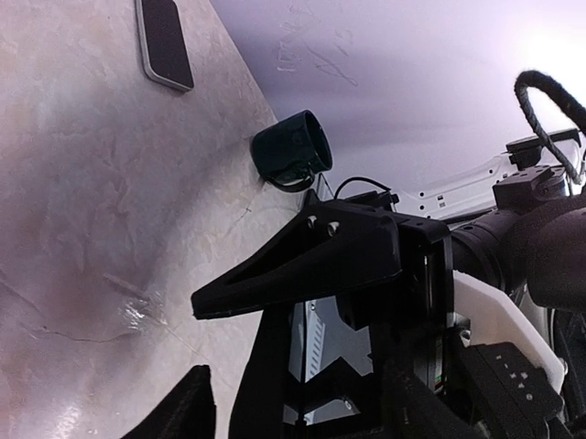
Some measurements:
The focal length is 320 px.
Q1. how far is the phone off the gripper centerline, left or right, in mm? Roughly is fine. Answer in a sentence.
A1. The lateral move that lines the hand up with the phone is 132 mm to the left.

Q2. how far is the phone in front of gripper along the direction its pointing
[mm] Roughly is fine. Answer in a sentence.
A2. Measured along the approach axis, the fingertips are short of the phone by 269 mm.

Q3. in the cam frame, jaws up or down toward the phone
Answer in a sentence.
A3. To point right at the phone, the image-frame shift for the gripper is up.

